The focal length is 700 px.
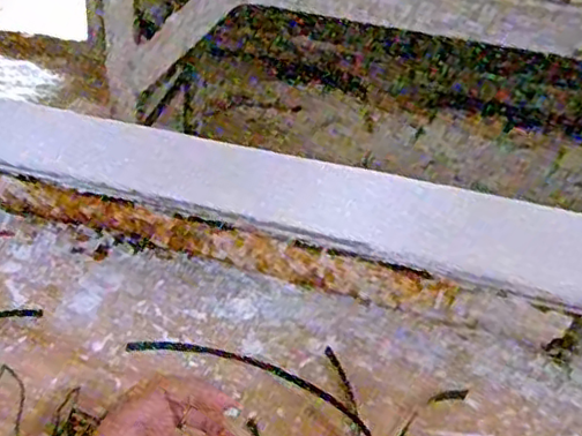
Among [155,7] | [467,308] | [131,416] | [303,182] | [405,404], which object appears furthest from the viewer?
[155,7]

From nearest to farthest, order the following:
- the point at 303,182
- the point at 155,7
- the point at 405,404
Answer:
the point at 405,404 < the point at 303,182 < the point at 155,7

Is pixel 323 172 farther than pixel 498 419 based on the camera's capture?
Yes

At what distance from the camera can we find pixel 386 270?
0.613 m

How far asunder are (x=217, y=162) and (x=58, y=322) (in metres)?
0.335

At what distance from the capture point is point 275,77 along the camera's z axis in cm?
157.7

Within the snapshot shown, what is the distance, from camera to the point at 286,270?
0.626 meters

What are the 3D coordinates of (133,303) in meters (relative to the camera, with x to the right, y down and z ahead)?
(-0.136, 0.075, 0.595)

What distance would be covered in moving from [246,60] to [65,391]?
3.816 ft

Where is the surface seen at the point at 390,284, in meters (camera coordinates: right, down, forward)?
(0.080, 0.056, 0.616)

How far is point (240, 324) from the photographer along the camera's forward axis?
59.6cm

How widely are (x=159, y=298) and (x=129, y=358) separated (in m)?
0.073

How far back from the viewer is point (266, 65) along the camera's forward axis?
157.5 cm

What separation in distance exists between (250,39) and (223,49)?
0.061 metres

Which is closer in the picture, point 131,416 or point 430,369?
point 131,416

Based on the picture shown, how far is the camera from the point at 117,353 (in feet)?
1.802

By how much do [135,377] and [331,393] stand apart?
151 mm

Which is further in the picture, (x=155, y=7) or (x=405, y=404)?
(x=155, y=7)

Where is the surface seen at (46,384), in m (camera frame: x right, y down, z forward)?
(-0.186, 0.128, 0.513)

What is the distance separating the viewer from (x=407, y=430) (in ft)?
1.738

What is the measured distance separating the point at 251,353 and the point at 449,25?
1.020 meters

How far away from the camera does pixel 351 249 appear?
60.9cm

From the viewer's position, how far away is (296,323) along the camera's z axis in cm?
60.4
